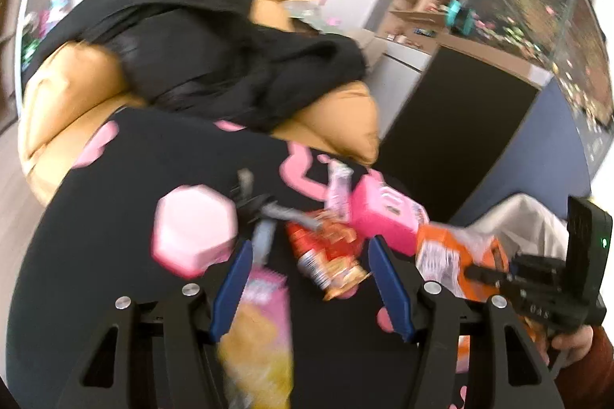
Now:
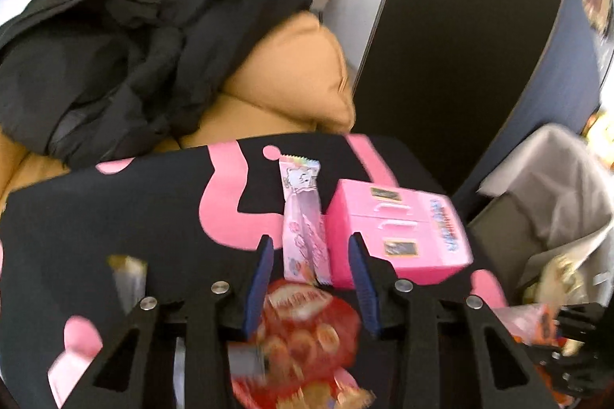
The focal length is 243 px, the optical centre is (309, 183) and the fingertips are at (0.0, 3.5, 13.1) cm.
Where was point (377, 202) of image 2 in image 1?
[384, 192]
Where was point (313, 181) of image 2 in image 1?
[349, 175]
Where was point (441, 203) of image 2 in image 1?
[419, 209]
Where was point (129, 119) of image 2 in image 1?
[246, 105]
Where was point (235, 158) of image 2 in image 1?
[302, 152]
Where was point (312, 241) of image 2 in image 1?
[343, 202]
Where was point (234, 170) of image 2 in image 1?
[302, 158]
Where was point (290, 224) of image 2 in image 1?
[332, 190]
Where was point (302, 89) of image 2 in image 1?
[346, 130]
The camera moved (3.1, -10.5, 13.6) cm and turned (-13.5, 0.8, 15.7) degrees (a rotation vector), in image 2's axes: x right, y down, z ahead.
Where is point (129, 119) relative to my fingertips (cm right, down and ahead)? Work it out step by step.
Match in image 1: (246, 105)
Lens distortion: too large to triangulate
Depth ≈ 18.5 cm
Right of the camera ≈ -17.7 cm
Down from the camera ≈ -6.4 cm
Offset = (right, down, depth) - fingertips = (-17.7, -6.4, 18.5) - (0.0, 3.5, 13.1) = (-17.7, -9.9, 5.4) cm
Would the fingertips close on that exact spot? no
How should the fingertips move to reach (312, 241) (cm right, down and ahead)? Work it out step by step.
Match in image 1: (343, 202)
Lens distortion: small
Without the rotation = (343, 202) rotated by (13.5, -0.8, -15.7) degrees = (336, 135)
Shift in y = 135 - 241 = -106 px
Pixels from centre = 135 - 183 = -48 px
Depth = (focal length × move down - pixels from centre × move ahead) / shift = (243 × (-10.5) - (-48) × 13.6) / (-106) = (-2551.5 - (-652.8)) / (-106) = -1898.7 / (-106) = 17.9 cm
Right of the camera = (x - centre x) × depth / focal length = (312 - 309) × 17.9 / 243 = 0.2 cm
Down from the camera = (y - centre y) × depth / focal length = (241 - 183) × 17.9 / 243 = 4.3 cm
Offset = (right, down, depth) - fingertips = (0.2, 4.3, 17.9) - (0.0, 3.5, 13.1) = (0.2, 0.8, 4.8) cm
Would the fingertips close on that exact spot? no
